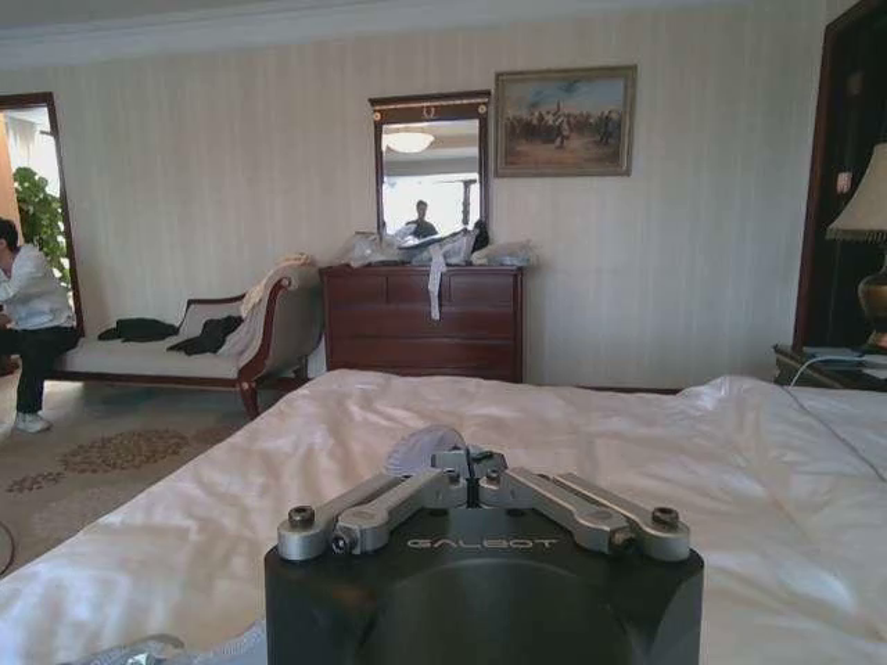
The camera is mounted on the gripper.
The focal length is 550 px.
Judging by the image, how wide do you think the gilt-framed landscape painting is?
0.80 m

